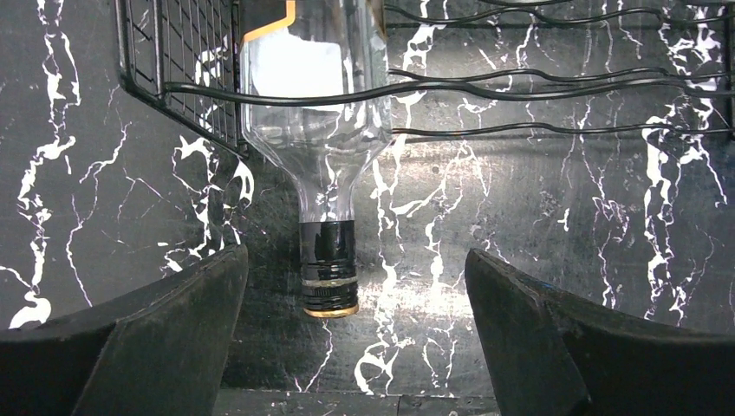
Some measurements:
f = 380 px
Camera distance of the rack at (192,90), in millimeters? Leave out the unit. 122
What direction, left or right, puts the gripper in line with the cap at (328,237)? left
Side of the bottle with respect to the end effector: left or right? left
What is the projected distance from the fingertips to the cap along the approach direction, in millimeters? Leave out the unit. 25
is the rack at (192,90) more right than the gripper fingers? No.
